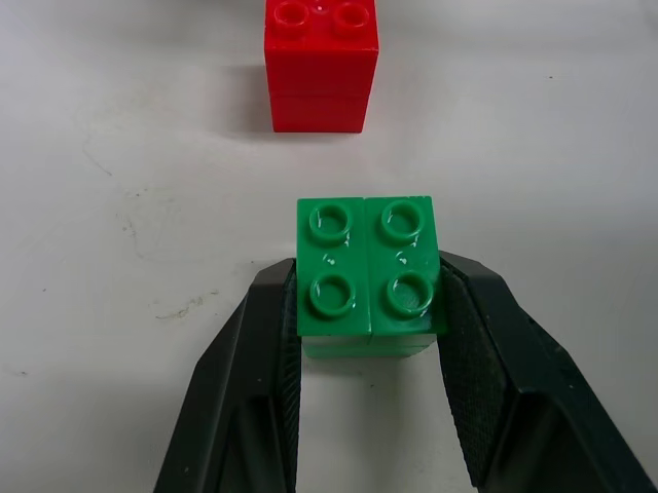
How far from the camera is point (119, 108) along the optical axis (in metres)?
0.137

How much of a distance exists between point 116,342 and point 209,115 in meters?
0.078

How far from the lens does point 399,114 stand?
0.459 ft

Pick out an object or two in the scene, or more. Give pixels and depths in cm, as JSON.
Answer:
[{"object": "green studded plastic cube", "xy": [367, 275], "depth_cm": 9.0}, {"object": "red studded plastic cube", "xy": [320, 64], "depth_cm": 10.9}]

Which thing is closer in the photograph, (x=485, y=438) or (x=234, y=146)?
(x=485, y=438)

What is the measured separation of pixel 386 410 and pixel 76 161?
122 mm

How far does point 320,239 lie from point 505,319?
0.041m

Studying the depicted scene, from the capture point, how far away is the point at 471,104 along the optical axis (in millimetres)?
142

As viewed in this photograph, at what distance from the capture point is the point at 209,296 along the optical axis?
116mm

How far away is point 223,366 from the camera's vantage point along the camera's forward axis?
6.8 cm

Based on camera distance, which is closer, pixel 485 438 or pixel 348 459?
pixel 485 438

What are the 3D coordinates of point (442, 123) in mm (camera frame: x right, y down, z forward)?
(39, -43, 139)

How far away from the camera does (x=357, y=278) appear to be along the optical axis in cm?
9.0

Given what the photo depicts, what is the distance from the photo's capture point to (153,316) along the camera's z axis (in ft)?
0.373

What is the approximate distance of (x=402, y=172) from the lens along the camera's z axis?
0.133 meters

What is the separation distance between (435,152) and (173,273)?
0.301ft

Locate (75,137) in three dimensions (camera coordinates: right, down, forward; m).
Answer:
(-0.084, -0.037, 0.132)

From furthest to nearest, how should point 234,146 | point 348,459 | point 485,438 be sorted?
1. point 234,146
2. point 348,459
3. point 485,438
